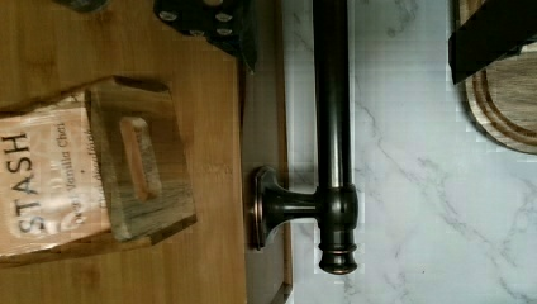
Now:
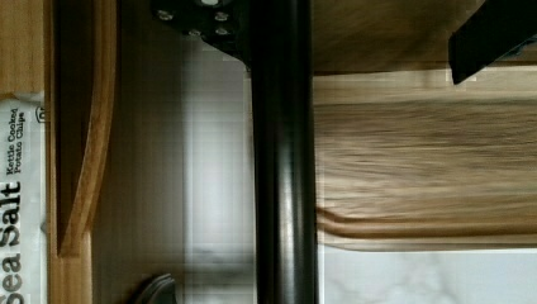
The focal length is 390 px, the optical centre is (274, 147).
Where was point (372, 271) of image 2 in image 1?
out of view
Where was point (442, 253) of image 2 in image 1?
out of view
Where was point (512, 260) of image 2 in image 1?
out of view
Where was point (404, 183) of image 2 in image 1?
out of view
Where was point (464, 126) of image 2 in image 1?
out of view
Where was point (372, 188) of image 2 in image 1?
out of view
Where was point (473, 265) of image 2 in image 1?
out of view
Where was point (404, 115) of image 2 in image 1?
out of view
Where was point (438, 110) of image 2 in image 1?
out of view
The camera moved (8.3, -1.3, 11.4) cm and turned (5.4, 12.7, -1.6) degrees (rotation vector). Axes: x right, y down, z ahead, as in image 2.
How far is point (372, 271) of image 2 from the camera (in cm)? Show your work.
In image 1: out of view, so can't triangulate
Estimated depth ≈ 20.8 cm
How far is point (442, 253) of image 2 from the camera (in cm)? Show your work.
In image 1: out of view, so can't triangulate
Estimated depth ≈ 20.7 cm
